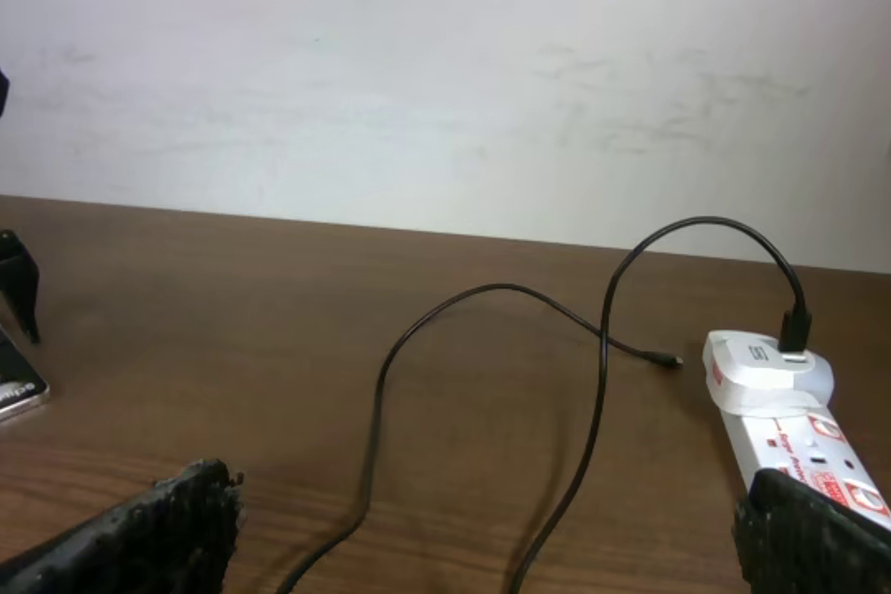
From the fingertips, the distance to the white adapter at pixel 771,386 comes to 11 in.
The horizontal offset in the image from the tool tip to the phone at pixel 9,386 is 13 in to the left.
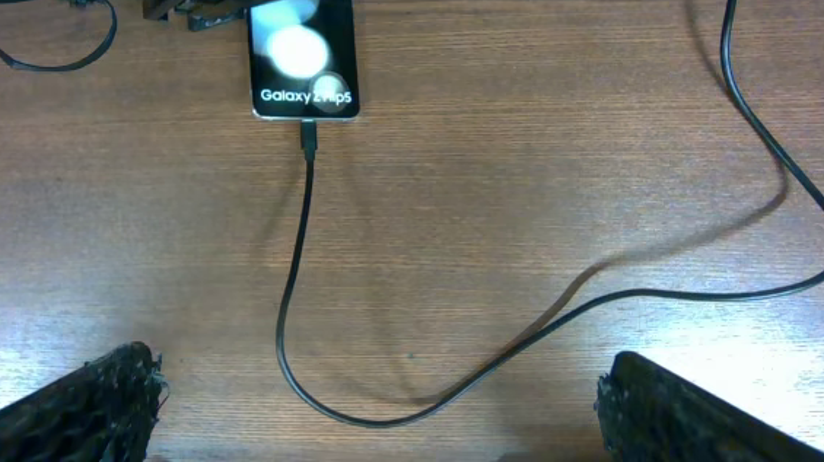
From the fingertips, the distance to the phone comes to 11 in.
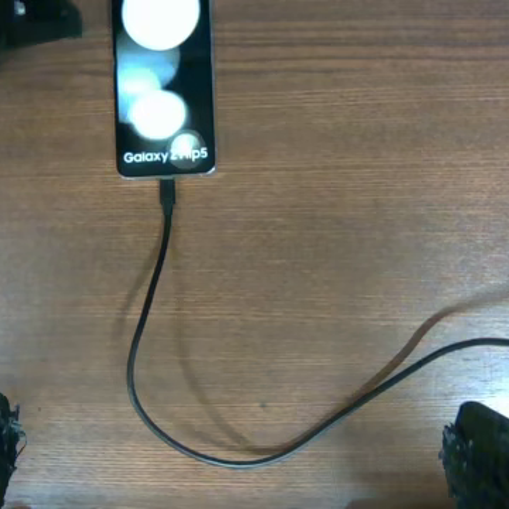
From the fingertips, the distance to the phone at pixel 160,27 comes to 12 in.
